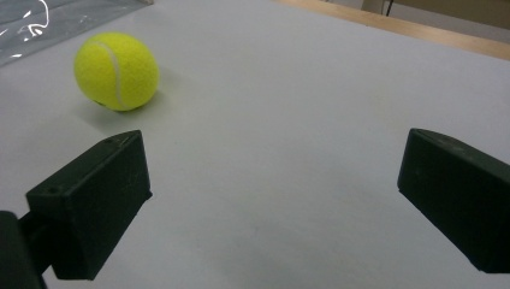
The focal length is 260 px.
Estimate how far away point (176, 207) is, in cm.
18.4
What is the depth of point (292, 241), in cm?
16.9
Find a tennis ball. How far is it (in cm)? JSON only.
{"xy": [116, 66], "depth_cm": 20.3}
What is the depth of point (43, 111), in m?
0.249
